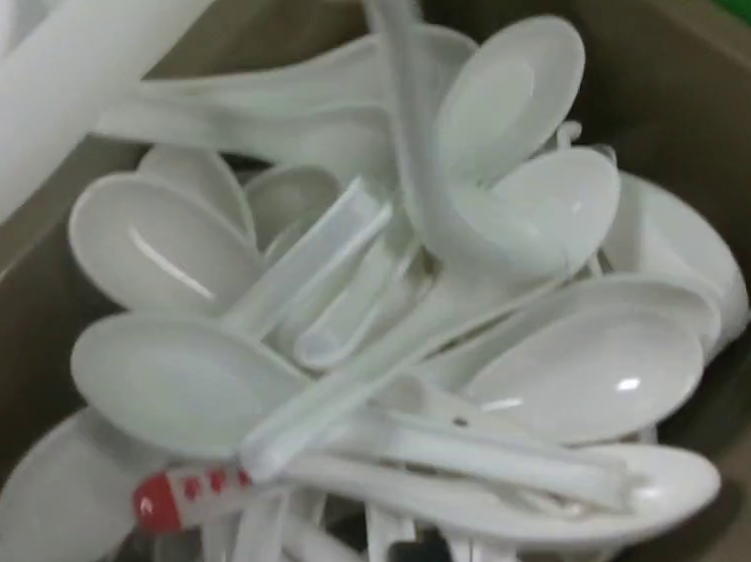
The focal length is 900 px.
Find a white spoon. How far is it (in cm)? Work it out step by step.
Pixel: (512, 93)
Opposite edges: (466, 64), (555, 130)
Size in pixels = sqrt((555 - 466)^2 + (130 - 64)^2) = 111 px
True size ≈ 3.5 cm
Distance = focal length * true size / size in pixels = 900 * 3.5 / 111 = 28.4 cm
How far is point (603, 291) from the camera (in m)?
0.270
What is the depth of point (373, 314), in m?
0.260
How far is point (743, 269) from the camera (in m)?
0.323
